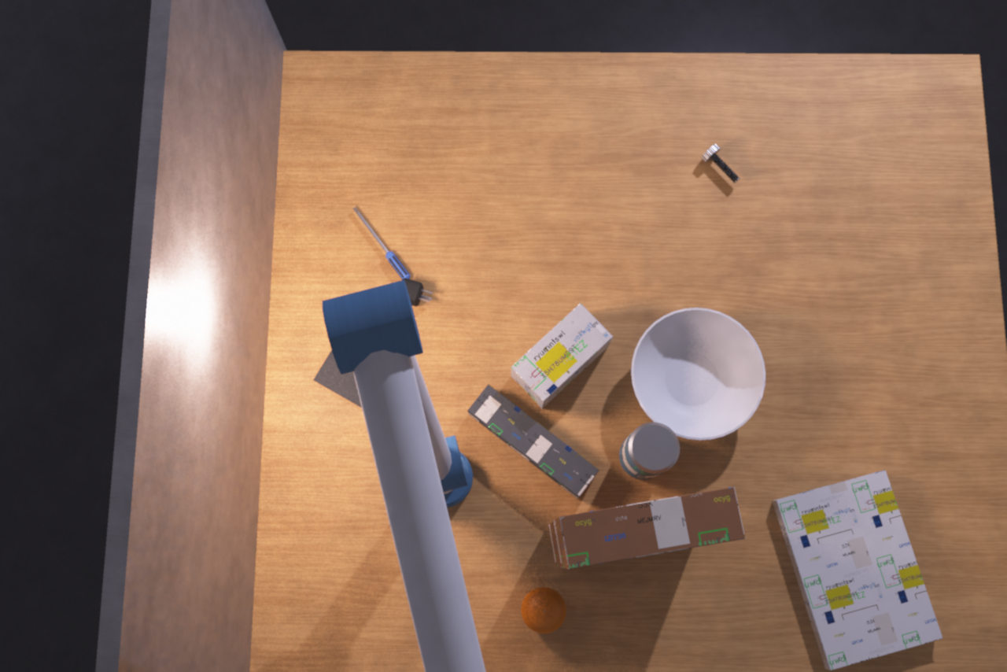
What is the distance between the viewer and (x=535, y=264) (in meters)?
1.514

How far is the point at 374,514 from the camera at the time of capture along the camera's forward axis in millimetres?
1442

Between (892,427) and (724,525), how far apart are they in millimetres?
459

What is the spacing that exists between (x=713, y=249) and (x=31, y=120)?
181.6 centimetres

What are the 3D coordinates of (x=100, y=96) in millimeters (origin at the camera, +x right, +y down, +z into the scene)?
(-982, -583, 2550)

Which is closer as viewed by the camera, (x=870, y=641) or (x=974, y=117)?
(x=870, y=641)

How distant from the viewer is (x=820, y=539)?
141.2cm

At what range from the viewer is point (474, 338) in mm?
1491

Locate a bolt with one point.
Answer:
(719, 162)

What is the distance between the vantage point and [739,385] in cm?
145.8

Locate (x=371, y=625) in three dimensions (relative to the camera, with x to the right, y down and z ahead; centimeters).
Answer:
(-17.8, 39.1, 141.1)

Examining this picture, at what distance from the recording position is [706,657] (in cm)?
140.1

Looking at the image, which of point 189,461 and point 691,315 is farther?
point 691,315

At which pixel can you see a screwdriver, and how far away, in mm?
(389, 254), 1504 mm

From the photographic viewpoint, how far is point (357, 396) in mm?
1472

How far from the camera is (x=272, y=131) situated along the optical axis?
4.962ft

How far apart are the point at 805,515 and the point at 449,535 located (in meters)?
0.729

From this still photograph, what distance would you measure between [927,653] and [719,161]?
2.411 feet

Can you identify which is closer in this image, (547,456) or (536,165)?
(547,456)
